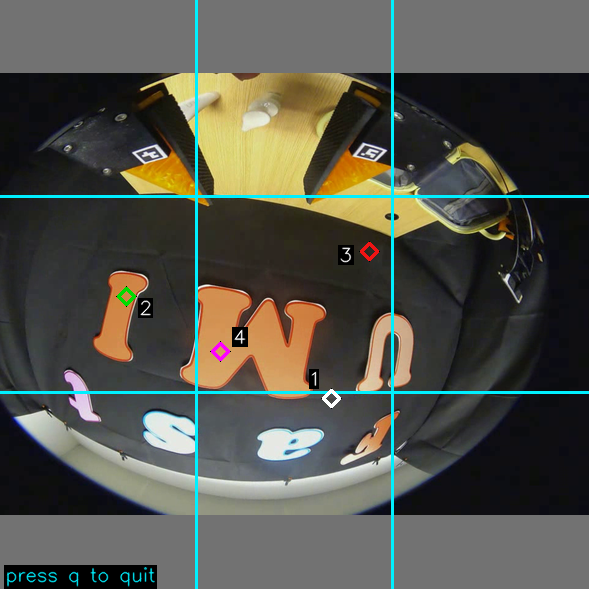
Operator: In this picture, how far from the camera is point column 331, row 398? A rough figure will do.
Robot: 53cm
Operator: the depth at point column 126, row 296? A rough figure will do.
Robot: 40cm
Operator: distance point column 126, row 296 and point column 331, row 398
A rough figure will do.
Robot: 70cm
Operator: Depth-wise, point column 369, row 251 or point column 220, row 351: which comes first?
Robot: point column 220, row 351
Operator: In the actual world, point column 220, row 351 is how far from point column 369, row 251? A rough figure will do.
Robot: 59cm
